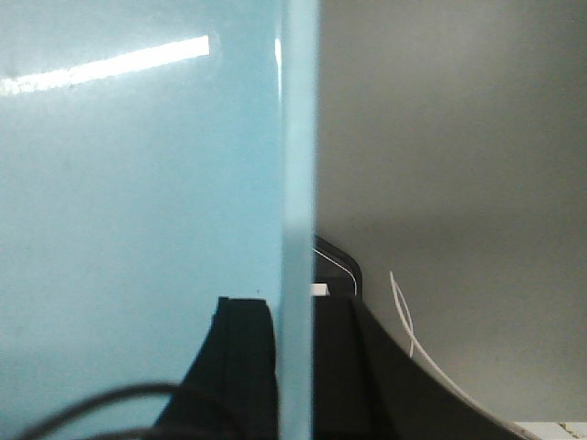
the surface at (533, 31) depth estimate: 100.1 cm.
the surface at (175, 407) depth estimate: 7.4 cm.
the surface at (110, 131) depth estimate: 17.8 cm.
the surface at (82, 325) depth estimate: 18.5 cm.
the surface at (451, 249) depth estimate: 101.3 cm.
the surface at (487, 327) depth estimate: 101.2 cm.
